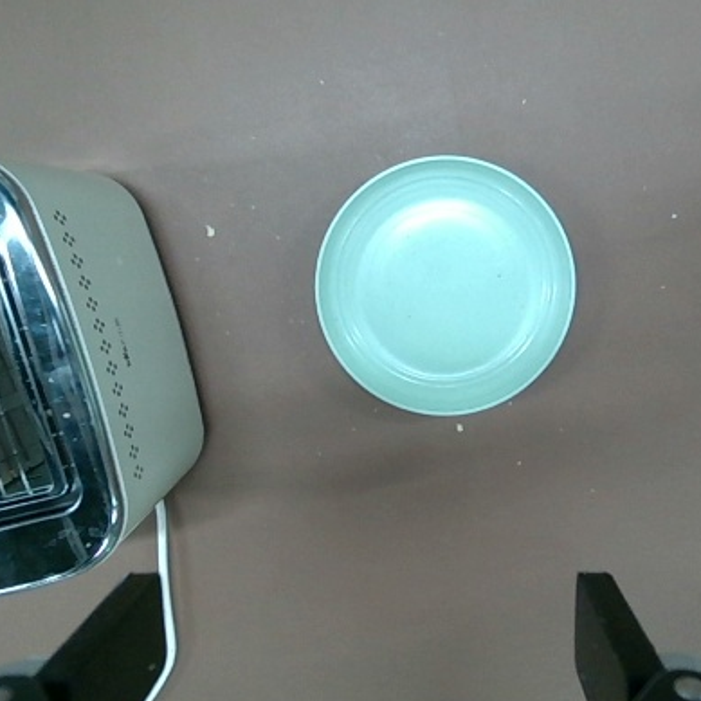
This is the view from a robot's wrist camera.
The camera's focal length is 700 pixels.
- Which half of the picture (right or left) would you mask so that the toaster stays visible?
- right
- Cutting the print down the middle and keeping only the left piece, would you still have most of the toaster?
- yes
